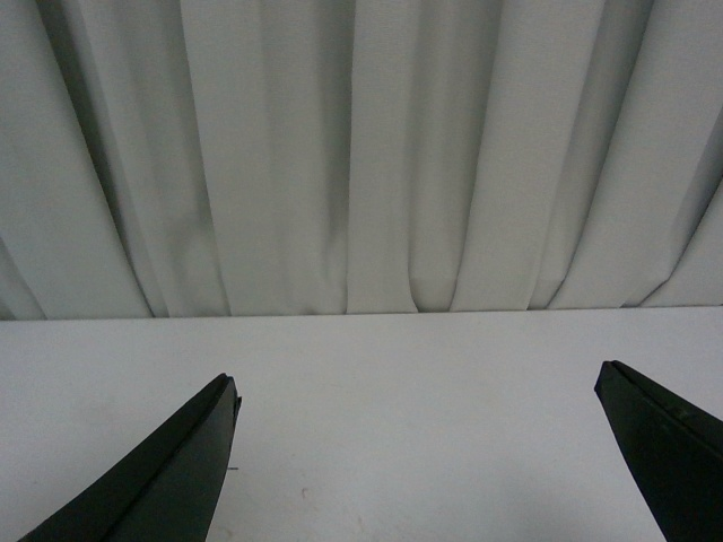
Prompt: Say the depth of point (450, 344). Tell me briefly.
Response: Roughly 505mm from the viewpoint.

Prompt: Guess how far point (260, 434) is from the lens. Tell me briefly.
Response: Maybe 402mm.

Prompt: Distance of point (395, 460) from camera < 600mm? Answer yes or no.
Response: Yes.

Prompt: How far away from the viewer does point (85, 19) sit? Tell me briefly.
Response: Close to 347mm.

